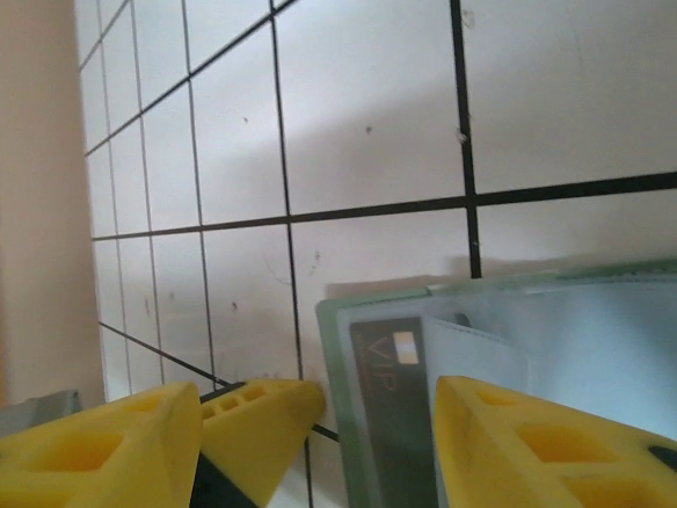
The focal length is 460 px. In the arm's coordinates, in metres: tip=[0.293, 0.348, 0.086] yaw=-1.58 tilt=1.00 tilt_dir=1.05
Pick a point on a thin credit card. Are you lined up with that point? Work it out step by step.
Thin credit card: at (387, 346)
Going straight down, the gripper lands at: (508, 341)
Error right in the image ~ -0.045 m
Error up in the image ~ -0.010 m
Image right, in the arm's axes = (cos(yaw), sin(yaw)) = (cos(-1.58), sin(-1.58)) = (-0.009, -1.000)
Image up, in the arm's axes = (-sin(yaw), cos(yaw)) = (1.000, -0.009)
Move = error right * image right + error up * image up = -0.045 * (-0.009, -1.000) + (-0.010) * (1.000, -0.009) = (-0.010, 0.045) m
Goal = tip + move = (0.293, 0.348) + (-0.010, 0.045) = (0.283, 0.393) m
Distance to move = sqrt((-0.010)**2 + 0.045**2) = 0.046 m
Lined up (within 0.02 m)? 0.046 >= 0.02, so no
